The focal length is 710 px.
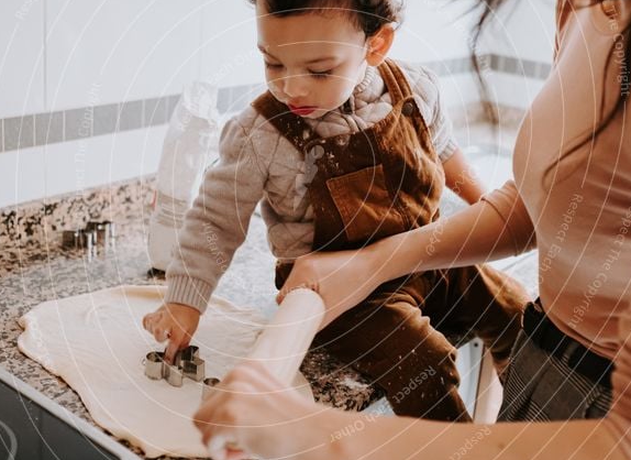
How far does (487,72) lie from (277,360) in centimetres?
27

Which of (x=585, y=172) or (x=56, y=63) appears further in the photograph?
(x=56, y=63)

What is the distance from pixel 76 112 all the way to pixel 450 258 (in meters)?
0.33

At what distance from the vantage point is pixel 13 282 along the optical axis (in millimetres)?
591

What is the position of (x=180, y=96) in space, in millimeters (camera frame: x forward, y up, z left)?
(603, 114, 115)

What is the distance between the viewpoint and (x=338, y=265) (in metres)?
0.52

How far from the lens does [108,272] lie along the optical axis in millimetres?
610

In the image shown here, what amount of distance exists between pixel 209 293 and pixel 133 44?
0.70 feet

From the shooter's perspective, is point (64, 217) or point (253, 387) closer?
point (253, 387)

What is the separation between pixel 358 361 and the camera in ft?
1.77

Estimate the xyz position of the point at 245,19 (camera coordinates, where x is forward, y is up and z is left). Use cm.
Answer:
(50, 15, 5)

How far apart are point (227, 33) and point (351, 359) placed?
0.86ft

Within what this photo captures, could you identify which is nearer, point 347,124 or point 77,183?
point 347,124

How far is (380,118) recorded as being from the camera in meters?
0.50

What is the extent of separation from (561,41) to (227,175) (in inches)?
9.6

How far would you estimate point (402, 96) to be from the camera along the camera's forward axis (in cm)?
51

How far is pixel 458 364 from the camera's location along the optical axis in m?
0.56

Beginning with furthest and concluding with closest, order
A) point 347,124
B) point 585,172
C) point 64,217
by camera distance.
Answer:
1. point 64,217
2. point 347,124
3. point 585,172

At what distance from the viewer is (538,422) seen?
1.61ft

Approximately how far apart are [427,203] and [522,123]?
96mm

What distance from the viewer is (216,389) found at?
0.50 m

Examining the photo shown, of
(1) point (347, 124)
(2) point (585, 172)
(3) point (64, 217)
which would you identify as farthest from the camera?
(3) point (64, 217)

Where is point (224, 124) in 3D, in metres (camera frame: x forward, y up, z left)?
(0.52, 0.08, 0.07)
